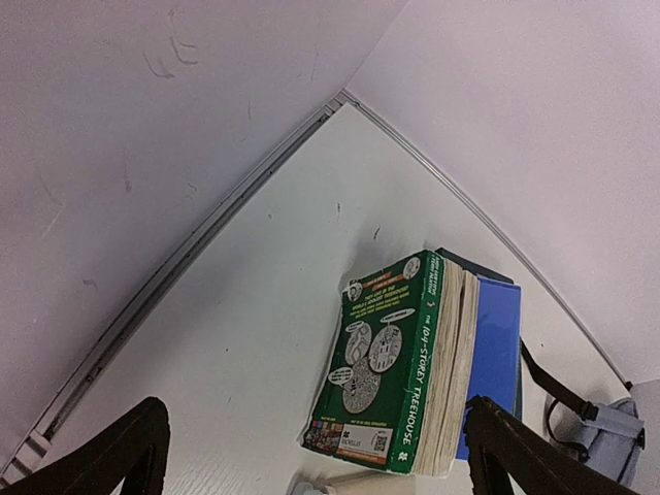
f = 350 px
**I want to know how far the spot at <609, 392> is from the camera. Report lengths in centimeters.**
61.9 centimeters

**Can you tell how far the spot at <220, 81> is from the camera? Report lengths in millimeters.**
176 millimeters

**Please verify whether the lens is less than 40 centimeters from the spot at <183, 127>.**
Yes

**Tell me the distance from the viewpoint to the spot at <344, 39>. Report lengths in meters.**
0.329 meters

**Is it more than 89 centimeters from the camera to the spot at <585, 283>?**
No

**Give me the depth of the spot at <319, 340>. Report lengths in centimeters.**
37.2 centimeters

